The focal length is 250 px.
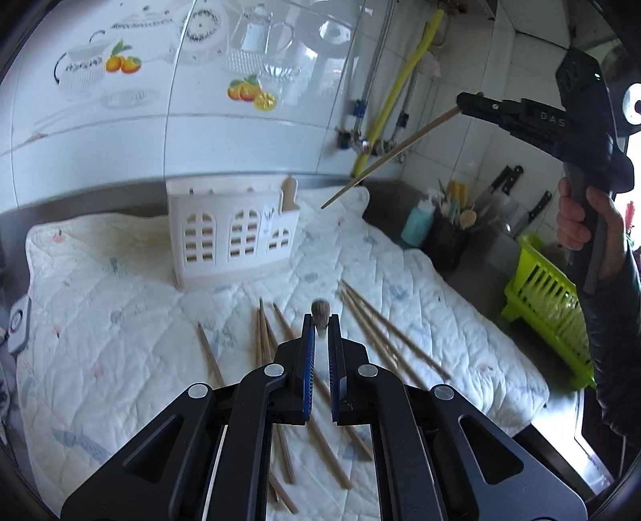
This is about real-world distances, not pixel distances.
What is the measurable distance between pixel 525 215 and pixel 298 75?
77.2 centimetres

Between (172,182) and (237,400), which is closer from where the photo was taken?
(237,400)

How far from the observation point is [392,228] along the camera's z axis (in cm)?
70.8

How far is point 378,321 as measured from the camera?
0.358 meters

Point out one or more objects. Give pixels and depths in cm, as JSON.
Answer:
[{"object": "white utensil holder", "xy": [234, 241], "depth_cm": 31.2}]

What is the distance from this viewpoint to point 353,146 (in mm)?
495

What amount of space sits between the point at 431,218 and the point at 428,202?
4.4 cm

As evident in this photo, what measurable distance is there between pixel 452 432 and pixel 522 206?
859 mm

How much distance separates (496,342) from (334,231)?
1.412ft

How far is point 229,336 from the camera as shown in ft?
0.890

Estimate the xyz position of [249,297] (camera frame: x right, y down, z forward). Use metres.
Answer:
(-0.103, 0.054, 0.333)

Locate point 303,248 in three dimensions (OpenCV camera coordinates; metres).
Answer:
(-0.038, -0.020, 0.478)

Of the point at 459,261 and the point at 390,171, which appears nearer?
the point at 459,261

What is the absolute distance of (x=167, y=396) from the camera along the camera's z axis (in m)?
0.183

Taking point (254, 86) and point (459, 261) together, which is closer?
point (254, 86)

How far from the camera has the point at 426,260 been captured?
1.719 feet

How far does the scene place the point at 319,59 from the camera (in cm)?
36.9

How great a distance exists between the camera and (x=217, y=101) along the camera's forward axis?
32.5cm
